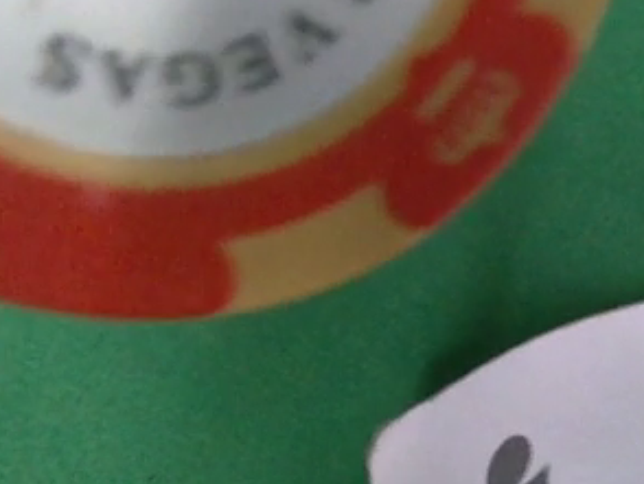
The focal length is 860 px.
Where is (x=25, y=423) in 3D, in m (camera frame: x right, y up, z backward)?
(-0.027, -0.017, -0.083)

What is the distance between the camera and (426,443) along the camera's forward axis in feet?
0.278

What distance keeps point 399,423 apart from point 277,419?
1.2 centimetres

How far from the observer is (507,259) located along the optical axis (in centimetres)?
8.4

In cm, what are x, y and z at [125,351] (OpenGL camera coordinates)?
(-1.8, -1.0, -8.2)

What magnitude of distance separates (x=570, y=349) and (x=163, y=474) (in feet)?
0.142

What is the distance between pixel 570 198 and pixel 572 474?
0.103 feet

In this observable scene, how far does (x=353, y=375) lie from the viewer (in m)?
0.086

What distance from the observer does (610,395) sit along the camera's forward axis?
8.9 centimetres

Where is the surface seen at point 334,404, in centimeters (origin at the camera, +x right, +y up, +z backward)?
(0.1, -1.6, -8.7)

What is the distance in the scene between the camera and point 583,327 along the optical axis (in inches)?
3.40

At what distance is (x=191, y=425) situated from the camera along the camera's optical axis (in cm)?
8.6

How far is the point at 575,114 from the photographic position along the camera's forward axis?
0.081 metres

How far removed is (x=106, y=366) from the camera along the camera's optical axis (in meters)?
0.083

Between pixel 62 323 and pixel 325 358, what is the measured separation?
2.4 cm

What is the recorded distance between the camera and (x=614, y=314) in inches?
3.41

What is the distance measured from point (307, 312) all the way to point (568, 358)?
0.028 metres
